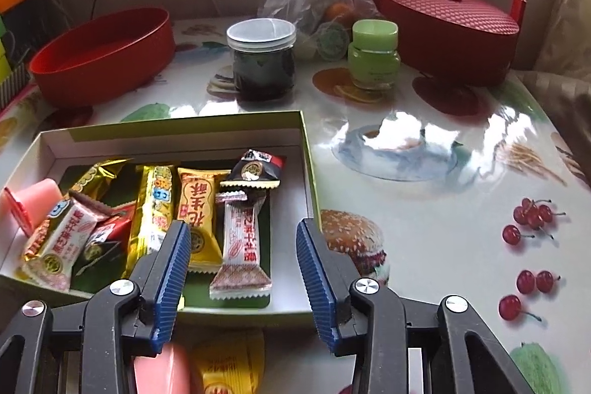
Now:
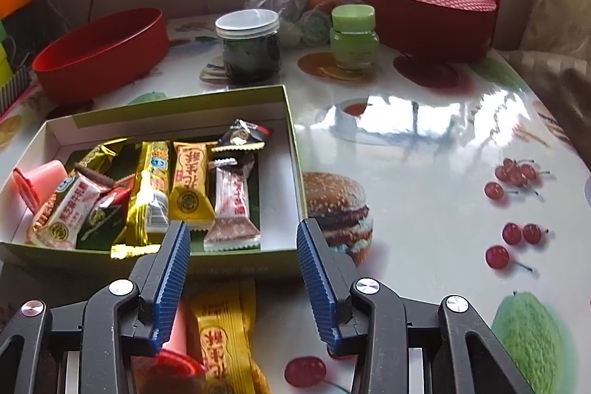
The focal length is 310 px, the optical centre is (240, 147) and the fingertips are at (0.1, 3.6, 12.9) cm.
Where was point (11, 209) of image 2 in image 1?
[1, 231]
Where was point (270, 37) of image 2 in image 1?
[285, 51]
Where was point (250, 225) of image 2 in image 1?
[261, 273]
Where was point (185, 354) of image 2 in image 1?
out of view
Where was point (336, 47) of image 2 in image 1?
[355, 65]
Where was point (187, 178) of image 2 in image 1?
[193, 215]
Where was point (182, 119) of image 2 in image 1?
[188, 140]
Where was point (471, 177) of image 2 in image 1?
[489, 219]
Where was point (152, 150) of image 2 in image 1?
[154, 178]
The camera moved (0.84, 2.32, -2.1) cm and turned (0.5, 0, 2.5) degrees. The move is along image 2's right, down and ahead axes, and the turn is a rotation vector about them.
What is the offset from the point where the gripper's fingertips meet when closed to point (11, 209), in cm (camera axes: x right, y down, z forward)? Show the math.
In image 1: (1, 231)
Lens distortion: too large to triangulate
Estimated depth ≈ 21.3 cm
Right of the camera ≈ -20.2 cm
Down from the camera ≈ 5.4 cm
Offset = (right, down, depth) - fingertips = (-20.2, 5.4, 21.3) - (0.1, 3.6, 12.9) = (-20.3, 1.8, 8.4) cm
Between the fingers? no
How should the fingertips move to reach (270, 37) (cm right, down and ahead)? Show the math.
In image 1: (285, 51)
Lens distortion: too large to triangulate
Estimated depth ≈ 31.5 cm
Right of the camera ≈ 3.1 cm
Down from the camera ≈ -11.8 cm
Offset = (right, down, depth) - fingertips = (3.1, -11.8, 31.5) - (0.1, 3.6, 12.9) = (3.0, -15.4, 18.6) cm
Between the fingers? no
